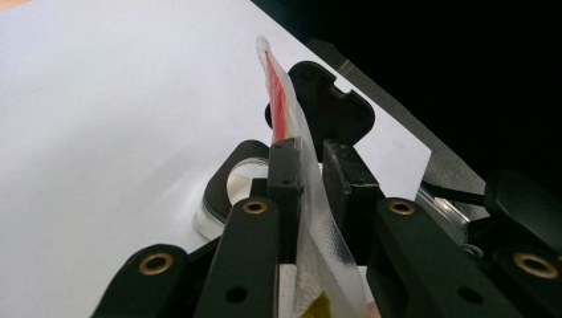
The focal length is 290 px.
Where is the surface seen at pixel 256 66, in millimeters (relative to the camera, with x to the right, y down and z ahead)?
(-34, -126, 393)

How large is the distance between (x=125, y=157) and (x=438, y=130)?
1.278 meters

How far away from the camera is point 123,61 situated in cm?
32.1

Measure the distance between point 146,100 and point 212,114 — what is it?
0.072 metres

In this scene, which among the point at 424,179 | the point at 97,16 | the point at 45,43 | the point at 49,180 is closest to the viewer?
the point at 49,180

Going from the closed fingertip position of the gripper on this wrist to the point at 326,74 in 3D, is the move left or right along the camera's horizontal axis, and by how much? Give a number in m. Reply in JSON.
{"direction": "right", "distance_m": 0.022}

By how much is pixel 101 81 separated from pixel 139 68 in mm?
43

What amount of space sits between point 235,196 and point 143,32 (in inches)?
10.15

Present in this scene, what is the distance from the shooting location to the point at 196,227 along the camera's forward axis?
27.4 cm

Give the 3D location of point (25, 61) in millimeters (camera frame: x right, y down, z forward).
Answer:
(-250, -96, 280)

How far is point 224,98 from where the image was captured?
0.352m

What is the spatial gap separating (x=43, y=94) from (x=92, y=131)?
5.7 cm

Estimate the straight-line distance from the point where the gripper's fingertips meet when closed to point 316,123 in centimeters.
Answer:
11.0

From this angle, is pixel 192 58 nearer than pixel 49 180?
No

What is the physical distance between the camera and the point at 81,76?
295mm

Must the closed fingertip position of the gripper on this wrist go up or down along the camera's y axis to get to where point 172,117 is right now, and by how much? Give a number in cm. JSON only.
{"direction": "up", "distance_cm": 4.8}

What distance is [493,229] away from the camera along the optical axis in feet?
1.155

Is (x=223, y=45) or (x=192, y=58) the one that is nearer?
(x=192, y=58)

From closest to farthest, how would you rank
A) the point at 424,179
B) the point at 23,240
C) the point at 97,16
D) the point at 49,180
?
the point at 23,240, the point at 49,180, the point at 97,16, the point at 424,179

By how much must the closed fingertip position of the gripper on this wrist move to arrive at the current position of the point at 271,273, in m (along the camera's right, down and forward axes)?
(-0.012, 0.020, -0.058)

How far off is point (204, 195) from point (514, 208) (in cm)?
35.0

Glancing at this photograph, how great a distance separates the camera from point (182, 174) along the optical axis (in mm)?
293

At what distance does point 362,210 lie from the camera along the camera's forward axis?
79 millimetres

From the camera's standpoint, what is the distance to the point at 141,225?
0.258 metres

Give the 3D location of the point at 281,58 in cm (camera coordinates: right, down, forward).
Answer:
(0.1, -14.6, 42.0)

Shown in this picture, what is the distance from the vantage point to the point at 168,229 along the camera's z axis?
266mm

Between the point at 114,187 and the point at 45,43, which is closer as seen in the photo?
the point at 114,187
